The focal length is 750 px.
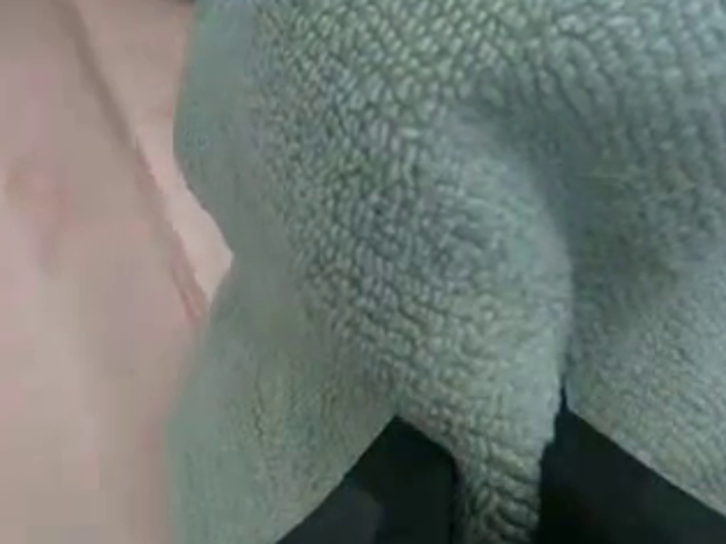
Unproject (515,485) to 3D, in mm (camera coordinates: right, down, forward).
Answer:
(16, 22, 77)

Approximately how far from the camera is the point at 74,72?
270 millimetres

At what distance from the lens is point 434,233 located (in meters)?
0.080

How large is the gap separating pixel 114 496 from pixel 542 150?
0.567ft

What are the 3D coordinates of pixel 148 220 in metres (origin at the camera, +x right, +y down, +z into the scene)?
(-0.069, -0.017, 0.246)

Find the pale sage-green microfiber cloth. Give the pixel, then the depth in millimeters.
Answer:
(510,164), 81 millimeters

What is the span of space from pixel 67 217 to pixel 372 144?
190 mm

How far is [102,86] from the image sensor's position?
268mm

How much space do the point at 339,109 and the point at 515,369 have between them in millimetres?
34

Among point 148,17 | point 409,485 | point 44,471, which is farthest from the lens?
point 148,17

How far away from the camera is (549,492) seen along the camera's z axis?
7.3cm

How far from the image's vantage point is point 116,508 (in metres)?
0.208

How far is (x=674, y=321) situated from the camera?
0.316 ft

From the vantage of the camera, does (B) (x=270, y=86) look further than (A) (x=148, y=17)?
No

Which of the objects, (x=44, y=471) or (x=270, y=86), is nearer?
(x=270, y=86)

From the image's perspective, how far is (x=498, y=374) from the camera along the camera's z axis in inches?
3.08

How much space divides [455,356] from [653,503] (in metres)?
0.024

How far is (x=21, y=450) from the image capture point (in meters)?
0.214
